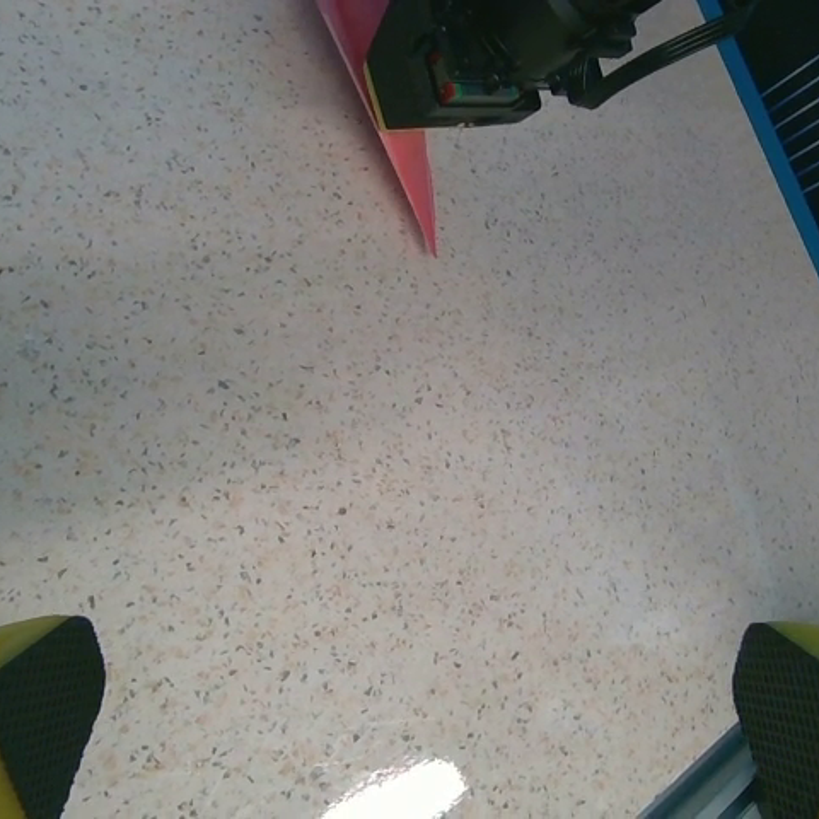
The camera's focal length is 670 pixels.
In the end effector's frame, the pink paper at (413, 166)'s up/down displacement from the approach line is 3 cm up.
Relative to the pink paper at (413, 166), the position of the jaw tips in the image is lower.
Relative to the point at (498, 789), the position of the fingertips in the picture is higher.
